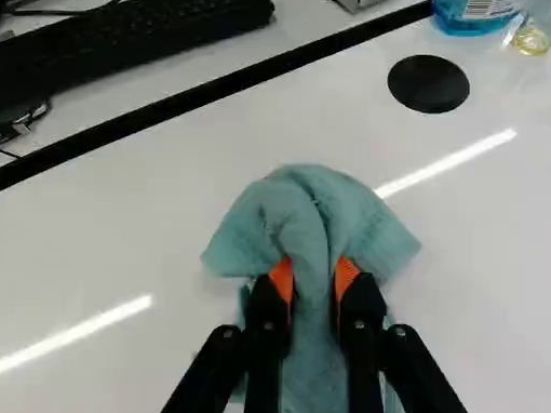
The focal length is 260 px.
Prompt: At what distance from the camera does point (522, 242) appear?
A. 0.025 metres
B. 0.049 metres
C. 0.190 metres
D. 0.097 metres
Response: C

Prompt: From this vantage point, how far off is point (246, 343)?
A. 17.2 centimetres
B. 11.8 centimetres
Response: B

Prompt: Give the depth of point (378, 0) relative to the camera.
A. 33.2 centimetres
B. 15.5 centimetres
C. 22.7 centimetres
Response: A

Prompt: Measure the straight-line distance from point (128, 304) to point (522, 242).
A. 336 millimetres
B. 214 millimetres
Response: A

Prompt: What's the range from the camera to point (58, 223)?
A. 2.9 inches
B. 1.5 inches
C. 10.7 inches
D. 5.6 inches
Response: C

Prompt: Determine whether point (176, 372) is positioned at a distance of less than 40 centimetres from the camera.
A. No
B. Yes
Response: B

